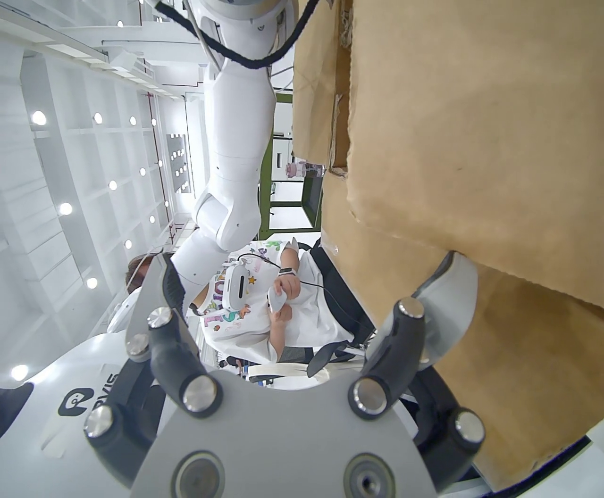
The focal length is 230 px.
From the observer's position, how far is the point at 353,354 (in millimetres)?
939

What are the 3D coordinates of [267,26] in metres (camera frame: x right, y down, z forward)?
(-0.021, -0.168, 0.165)

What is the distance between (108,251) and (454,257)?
659.8cm

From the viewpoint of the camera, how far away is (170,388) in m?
0.061

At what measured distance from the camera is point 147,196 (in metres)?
6.440

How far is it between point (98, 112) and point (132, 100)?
1355 millimetres

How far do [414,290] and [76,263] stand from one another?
6.117m

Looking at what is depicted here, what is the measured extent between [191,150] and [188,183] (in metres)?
1.021

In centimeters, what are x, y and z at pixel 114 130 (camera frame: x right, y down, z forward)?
(-441.1, -270.6, 525.1)

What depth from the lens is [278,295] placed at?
2.582 ft

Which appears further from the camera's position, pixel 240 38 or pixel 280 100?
pixel 280 100

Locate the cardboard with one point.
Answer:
[473, 165]

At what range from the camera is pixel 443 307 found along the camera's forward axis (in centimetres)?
7.6

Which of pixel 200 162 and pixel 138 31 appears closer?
pixel 138 31

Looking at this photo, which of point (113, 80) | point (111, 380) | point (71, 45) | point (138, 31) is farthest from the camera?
point (113, 80)

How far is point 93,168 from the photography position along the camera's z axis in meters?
4.705

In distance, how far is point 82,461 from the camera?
6.96 inches

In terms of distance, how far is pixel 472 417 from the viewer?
0.064 metres
